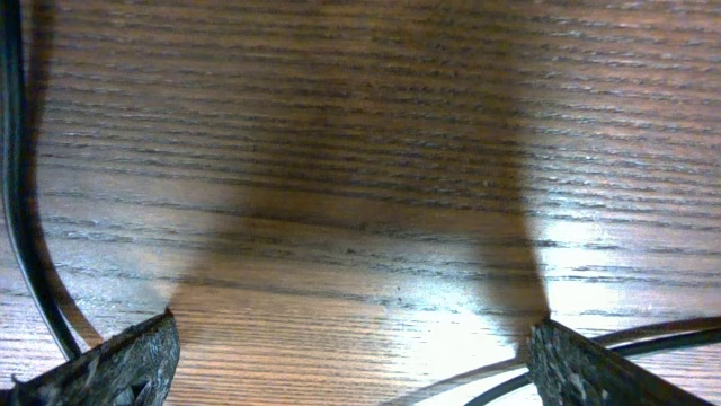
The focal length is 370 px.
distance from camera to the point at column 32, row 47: 6.6 cm
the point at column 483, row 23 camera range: 6.3 cm
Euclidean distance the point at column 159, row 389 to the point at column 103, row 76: 7.1 cm
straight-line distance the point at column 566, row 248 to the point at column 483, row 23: 5.1 cm
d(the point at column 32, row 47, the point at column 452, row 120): 7.8 cm
